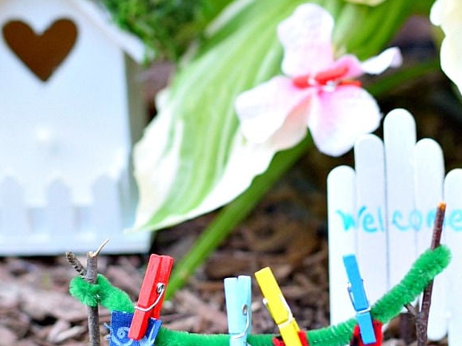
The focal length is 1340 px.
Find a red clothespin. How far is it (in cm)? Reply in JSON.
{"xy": [150, 294], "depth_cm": 41.5}
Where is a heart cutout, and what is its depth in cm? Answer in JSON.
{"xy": [41, 45], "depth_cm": 58.0}
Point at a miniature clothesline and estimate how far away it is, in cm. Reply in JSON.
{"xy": [265, 341], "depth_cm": 42.8}
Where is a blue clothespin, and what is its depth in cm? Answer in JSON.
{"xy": [238, 318], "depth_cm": 42.2}
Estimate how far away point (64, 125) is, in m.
0.585
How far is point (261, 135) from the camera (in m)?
0.483
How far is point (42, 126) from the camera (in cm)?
58.6
